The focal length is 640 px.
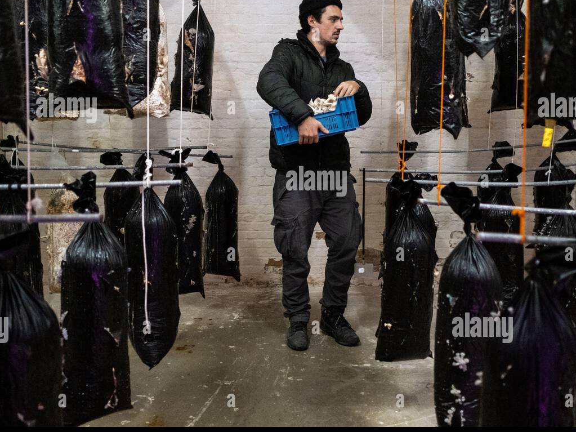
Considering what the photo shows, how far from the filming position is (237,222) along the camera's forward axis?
418 centimetres

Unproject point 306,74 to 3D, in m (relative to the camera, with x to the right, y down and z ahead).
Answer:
(0.10, -0.79, 3.57)

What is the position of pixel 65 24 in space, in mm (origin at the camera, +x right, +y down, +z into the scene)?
(-751, -647, 2192)

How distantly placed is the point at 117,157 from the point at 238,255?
45.9 inches

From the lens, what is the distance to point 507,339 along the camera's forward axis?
152 centimetres

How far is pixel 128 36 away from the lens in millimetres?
3296

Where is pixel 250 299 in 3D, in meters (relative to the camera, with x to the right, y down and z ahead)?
(-0.27, 0.60, 4.58)

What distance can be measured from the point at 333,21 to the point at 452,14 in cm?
140

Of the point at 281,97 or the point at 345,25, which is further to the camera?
the point at 345,25

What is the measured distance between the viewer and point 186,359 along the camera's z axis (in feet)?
11.5

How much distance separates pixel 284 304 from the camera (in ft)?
12.3

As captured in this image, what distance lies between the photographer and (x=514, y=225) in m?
3.43

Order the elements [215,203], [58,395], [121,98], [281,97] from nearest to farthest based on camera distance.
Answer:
[58,395] → [121,98] → [281,97] → [215,203]

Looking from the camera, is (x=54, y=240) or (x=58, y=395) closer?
(x=58, y=395)

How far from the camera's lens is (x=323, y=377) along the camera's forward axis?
324cm

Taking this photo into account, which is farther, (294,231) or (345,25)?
(345,25)

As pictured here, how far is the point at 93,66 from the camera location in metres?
2.17

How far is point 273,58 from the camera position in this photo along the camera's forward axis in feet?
11.5

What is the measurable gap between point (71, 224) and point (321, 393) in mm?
2066

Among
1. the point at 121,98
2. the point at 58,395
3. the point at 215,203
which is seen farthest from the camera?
the point at 215,203

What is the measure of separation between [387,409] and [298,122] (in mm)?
1434

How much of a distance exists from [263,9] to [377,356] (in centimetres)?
278

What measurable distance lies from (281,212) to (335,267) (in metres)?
0.46
